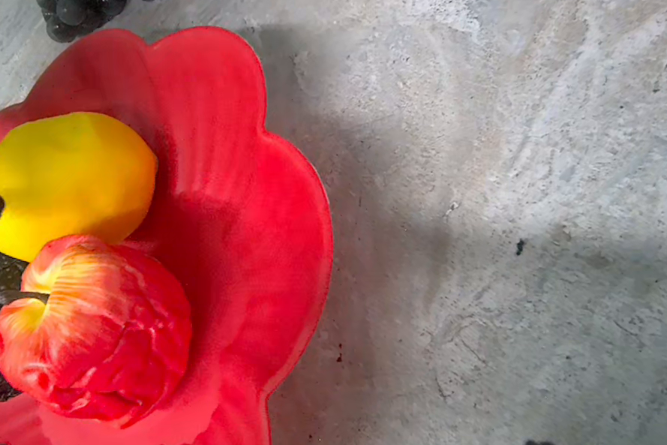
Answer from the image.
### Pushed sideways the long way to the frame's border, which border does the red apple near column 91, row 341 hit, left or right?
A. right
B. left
A

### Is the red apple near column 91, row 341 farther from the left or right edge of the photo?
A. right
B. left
A

